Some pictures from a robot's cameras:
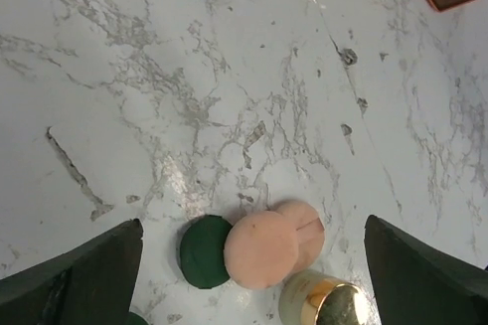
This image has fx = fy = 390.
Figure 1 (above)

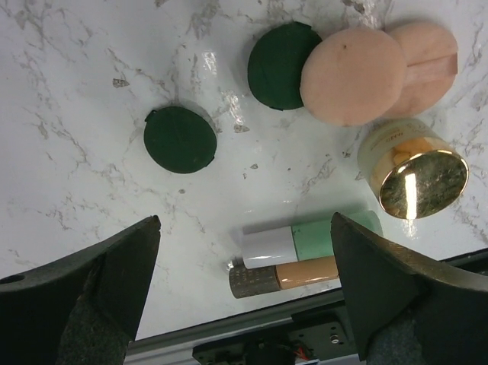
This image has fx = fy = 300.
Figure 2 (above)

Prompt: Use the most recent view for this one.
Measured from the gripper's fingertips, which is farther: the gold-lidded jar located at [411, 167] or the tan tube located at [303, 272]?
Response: tan tube

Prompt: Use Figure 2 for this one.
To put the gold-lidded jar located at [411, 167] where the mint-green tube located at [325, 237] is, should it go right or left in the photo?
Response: left

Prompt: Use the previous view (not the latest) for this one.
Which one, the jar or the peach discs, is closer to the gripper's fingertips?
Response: peach discs

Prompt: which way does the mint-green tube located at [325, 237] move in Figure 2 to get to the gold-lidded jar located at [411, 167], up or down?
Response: up

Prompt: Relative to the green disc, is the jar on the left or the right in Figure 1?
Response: right

